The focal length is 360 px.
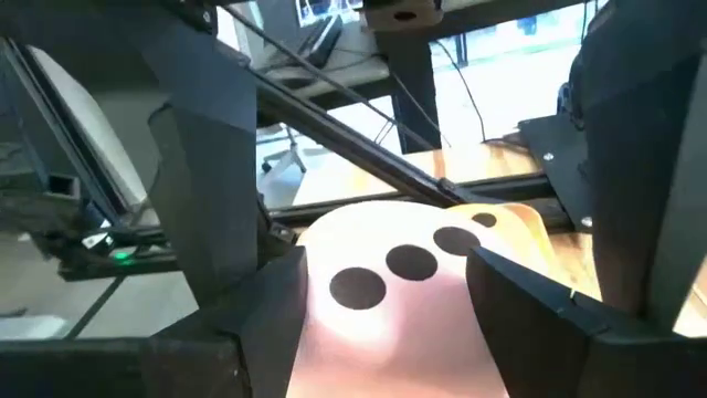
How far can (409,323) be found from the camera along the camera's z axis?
10.2cm

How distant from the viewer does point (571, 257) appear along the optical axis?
0.690 feet

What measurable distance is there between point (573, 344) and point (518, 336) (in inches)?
0.69

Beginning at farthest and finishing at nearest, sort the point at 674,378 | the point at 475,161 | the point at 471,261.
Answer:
the point at 475,161
the point at 471,261
the point at 674,378

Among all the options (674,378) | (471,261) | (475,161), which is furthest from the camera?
(475,161)

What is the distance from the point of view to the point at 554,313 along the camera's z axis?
0.217 ft

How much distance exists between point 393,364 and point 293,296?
0.034m

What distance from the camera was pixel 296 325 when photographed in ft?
0.292

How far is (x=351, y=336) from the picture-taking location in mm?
99

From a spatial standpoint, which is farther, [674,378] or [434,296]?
[434,296]

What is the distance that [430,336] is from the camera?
10.0 cm

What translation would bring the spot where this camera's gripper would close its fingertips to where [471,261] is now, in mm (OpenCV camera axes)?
(21, 0, -8)

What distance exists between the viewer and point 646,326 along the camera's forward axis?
0.061 metres

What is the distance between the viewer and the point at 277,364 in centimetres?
7.6

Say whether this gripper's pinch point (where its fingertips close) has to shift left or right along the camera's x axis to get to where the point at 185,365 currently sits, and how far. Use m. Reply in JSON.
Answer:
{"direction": "left", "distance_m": 0.032}

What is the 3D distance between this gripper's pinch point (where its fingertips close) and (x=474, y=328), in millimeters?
30

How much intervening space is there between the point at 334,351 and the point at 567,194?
0.213m

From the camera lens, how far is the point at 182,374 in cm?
4.2

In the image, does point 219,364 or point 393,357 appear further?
point 393,357

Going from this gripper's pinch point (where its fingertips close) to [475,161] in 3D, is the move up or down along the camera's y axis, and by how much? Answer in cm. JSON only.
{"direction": "up", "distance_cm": 4.8}

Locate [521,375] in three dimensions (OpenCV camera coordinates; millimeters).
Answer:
(35, 39, 77)

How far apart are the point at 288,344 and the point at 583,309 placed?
6.3 centimetres

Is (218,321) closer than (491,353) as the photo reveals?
Yes

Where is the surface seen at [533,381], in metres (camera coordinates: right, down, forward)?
(0.036, 0.038, 0.073)

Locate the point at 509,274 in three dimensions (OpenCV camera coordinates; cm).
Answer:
(3.5, 1.8, 8.3)

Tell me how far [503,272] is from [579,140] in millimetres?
243

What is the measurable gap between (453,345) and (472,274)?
0.020m
